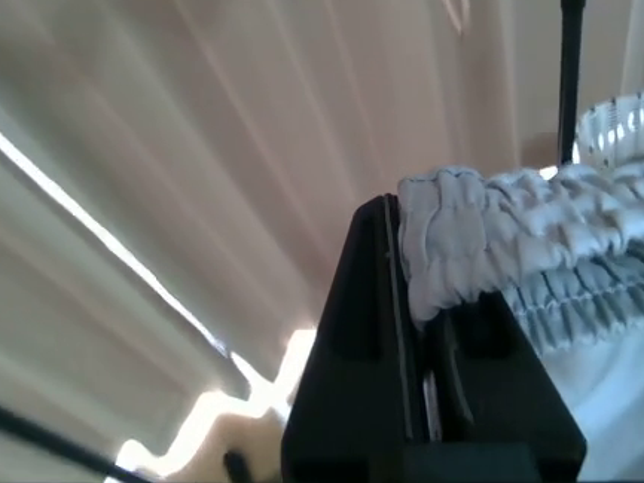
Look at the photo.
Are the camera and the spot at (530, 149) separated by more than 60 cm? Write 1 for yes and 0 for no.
1

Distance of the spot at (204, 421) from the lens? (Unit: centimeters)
113.1

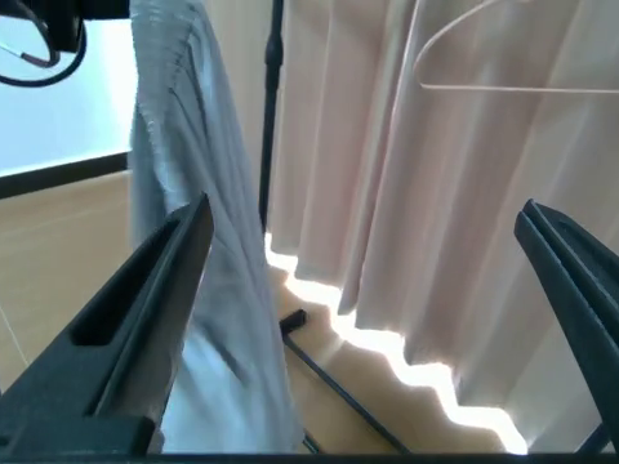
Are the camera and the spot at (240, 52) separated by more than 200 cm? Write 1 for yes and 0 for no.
0

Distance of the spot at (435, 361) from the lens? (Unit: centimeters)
110.3

